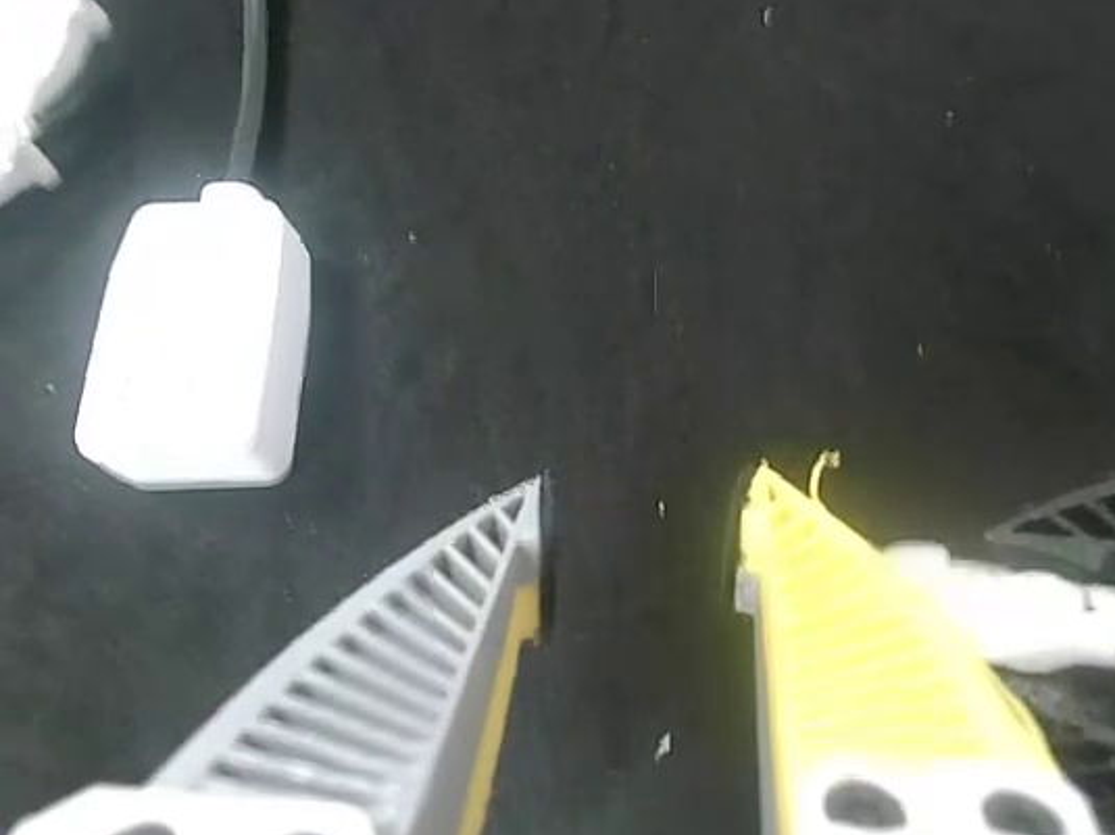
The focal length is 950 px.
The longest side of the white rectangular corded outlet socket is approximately 2 inches.
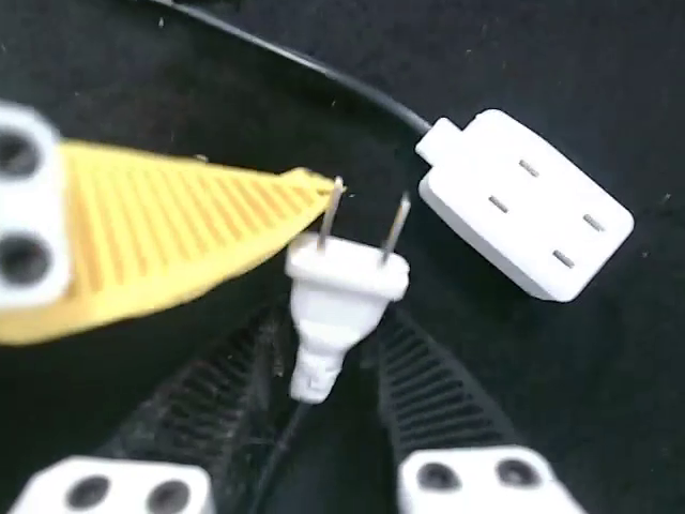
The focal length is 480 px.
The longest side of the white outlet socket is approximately 2 inches.
